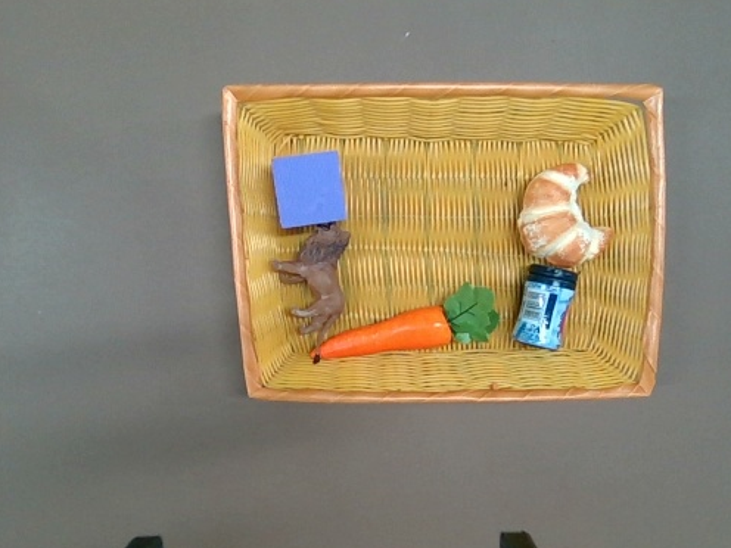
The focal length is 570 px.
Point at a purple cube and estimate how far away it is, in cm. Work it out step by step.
Pixel: (307, 178)
Opposite edges: (305, 155), (314, 223)
Size in the image = sqrt((314 - 305)**2 + (223 - 155)**2) = 69 px
Actual size ~ 6.0 cm
Depth = focal length * actual size / size in the image = 570 * 6.0 / 69 = 49.6 cm
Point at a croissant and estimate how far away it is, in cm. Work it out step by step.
Pixel: (556, 233)
Opposite edges: (541, 172), (578, 264)
Size in the image = sqrt((578 - 541)**2 + (264 - 172)**2) = 99 px
Actual size ~ 9.3 cm
Depth = focal length * actual size / size in the image = 570 * 9.3 / 99 = 53.5 cm
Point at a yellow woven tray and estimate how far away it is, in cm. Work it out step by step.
Pixel: (442, 159)
Opposite edges: (233, 244), (662, 240)
Size in the image = sqrt((662 - 233)**2 + (244 - 240)**2) = 429 px
Actual size ~ 38.6 cm
Depth = focal length * actual size / size in the image = 570 * 38.6 / 429 = 51.3 cm
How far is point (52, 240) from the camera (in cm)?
56.6
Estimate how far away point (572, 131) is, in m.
0.54
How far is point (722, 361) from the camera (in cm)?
58.5
